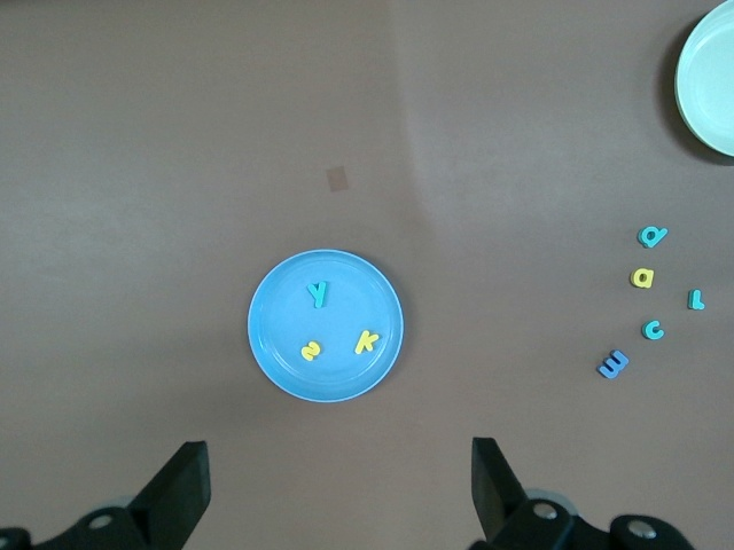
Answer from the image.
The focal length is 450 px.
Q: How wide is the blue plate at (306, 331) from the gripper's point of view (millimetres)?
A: roughly 198 mm
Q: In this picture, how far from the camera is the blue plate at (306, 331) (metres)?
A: roughly 0.586 m
